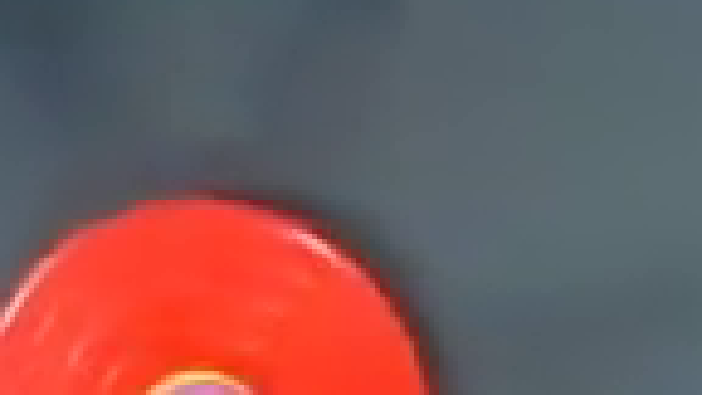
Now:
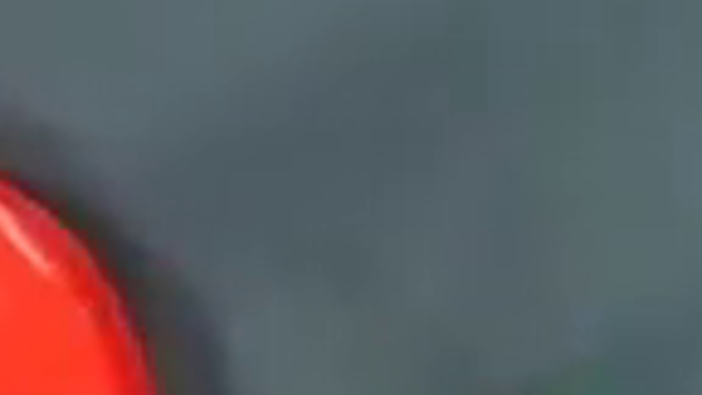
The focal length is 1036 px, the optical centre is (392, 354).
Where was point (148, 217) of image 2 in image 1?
[443, 337]
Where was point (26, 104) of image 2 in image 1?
[389, 228]
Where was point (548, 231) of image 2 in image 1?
out of view
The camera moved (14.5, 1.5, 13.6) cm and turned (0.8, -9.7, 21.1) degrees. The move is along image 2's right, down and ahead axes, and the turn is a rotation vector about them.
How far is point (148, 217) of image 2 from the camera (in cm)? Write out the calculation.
Match in image 1: (443, 337)
Lens distortion: small
With the camera's turn undone = (443, 337) rotated by (-0.8, 9.7, -21.1) degrees = (611, 301)
Disparity in x = 611 - 148 = 463 px
Pixels from centre = 611 - 392 = 219 px
Depth = (focal length × move right - pixels from centre × move ahead) / disparity = (1036 × 14.5 - 219 × 13.6) / 463 = (15022 - 2978.4) / 463 = 12043.6 / 463 = 26.0 cm
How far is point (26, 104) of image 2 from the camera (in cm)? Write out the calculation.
Match in image 1: (389, 228)
Lens distortion: too large to triangulate
Estimated depth ≈ 25.9 cm
